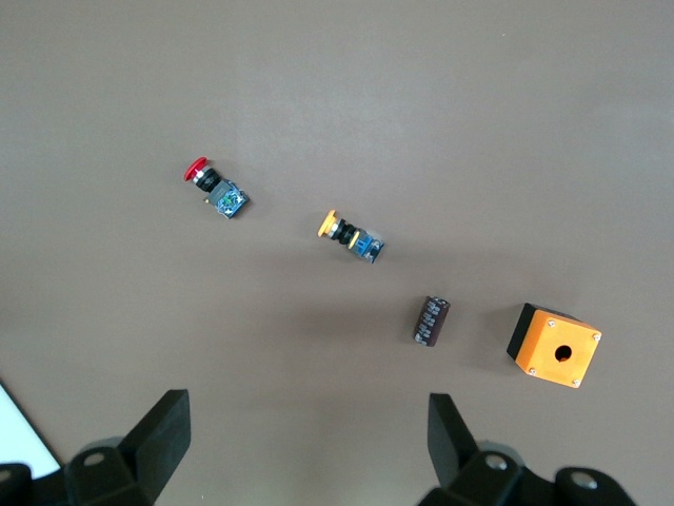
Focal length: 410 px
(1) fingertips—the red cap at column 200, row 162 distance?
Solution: Distance is 41cm.
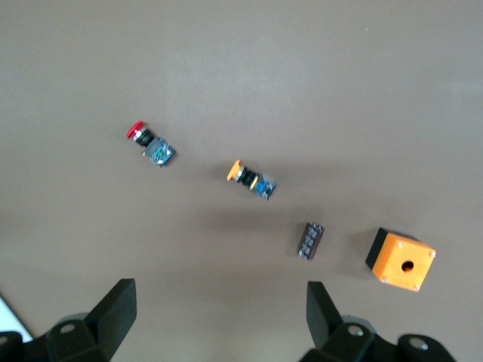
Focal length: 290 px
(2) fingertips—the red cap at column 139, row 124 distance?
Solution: Distance is 38cm.
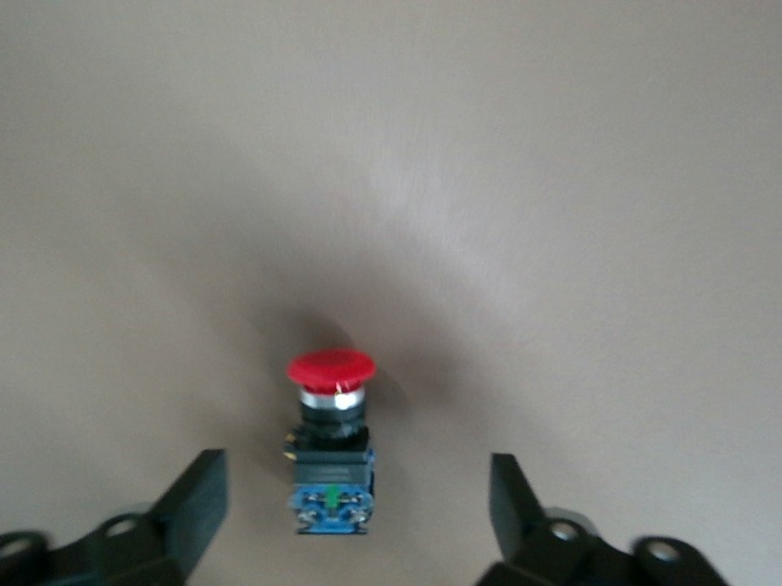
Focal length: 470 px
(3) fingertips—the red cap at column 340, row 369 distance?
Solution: Distance is 5cm.
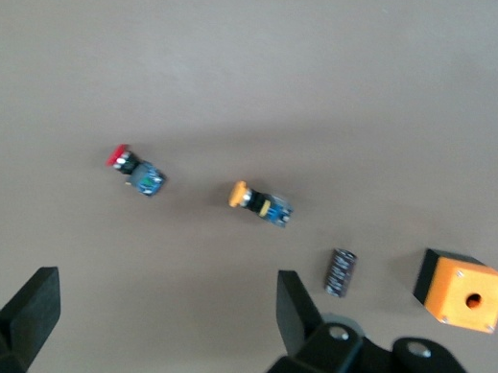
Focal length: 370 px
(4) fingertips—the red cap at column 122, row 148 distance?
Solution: Distance is 36cm.
